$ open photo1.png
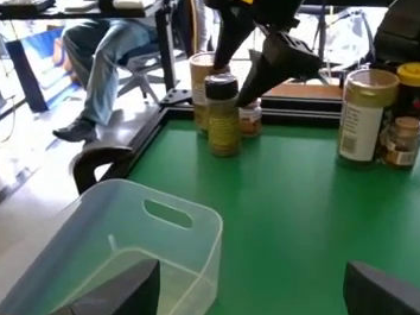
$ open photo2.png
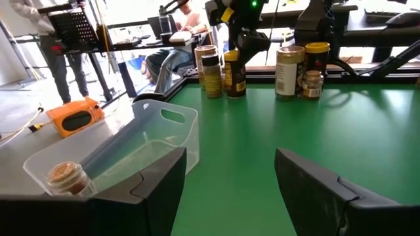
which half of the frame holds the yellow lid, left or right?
Right.
